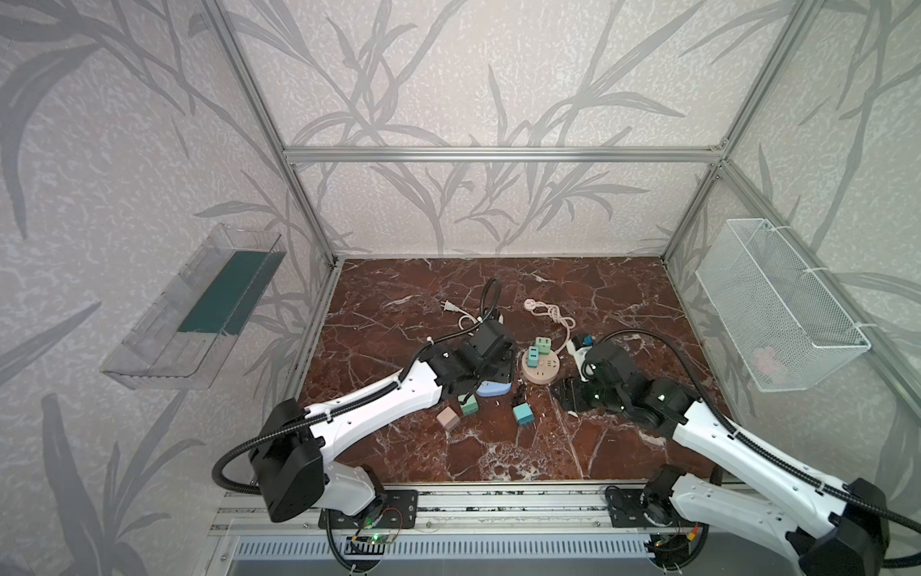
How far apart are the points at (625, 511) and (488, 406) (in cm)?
37.0
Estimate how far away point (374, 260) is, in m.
1.25
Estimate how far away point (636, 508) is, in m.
0.75
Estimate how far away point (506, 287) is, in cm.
116.2
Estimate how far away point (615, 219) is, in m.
1.18
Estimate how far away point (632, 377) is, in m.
0.59
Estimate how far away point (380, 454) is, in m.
0.83
